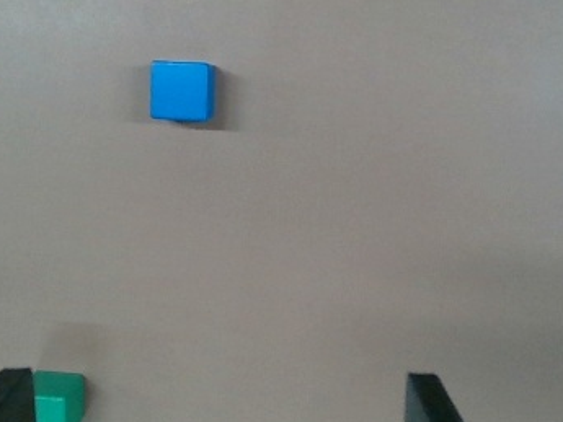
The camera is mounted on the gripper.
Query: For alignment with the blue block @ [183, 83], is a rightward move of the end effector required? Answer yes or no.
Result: No
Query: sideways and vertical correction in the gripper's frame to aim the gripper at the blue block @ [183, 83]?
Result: 5.9 cm left, then 8.0 cm up
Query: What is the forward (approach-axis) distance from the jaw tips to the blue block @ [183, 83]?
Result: 39.6 cm
